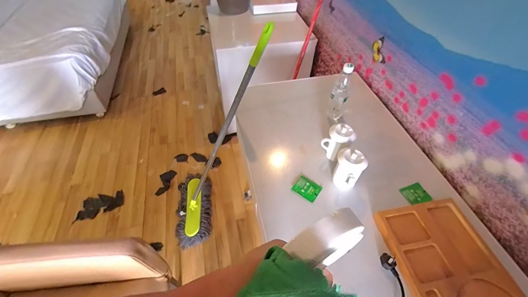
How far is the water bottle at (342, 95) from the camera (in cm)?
76.6
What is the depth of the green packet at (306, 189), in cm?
69.8
